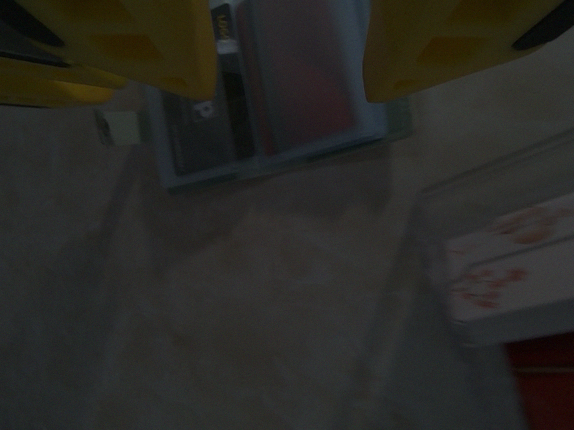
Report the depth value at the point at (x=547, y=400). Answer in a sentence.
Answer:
The camera is separated from the point at (x=547, y=400) by 9.7 centimeters.
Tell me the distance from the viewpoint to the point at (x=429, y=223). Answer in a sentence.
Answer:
The distance between the lens and the point at (x=429, y=223) is 16.0 centimeters.
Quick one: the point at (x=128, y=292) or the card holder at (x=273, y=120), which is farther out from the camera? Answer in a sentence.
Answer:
Of the card holder at (x=273, y=120) and the point at (x=128, y=292), the camera is farther from the point at (x=128, y=292).
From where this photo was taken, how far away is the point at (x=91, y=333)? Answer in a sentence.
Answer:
The point at (x=91, y=333) lies at roughly 29.9 centimeters from the camera.
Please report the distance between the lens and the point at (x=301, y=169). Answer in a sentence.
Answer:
The point at (x=301, y=169) sits 18.9 centimeters from the camera.
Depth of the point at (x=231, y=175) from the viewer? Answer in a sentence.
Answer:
The point at (x=231, y=175) appears at a camera distance of 19.8 centimeters.
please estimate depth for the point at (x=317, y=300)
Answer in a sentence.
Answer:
The point at (x=317, y=300) lies at roughly 19.1 centimeters from the camera.
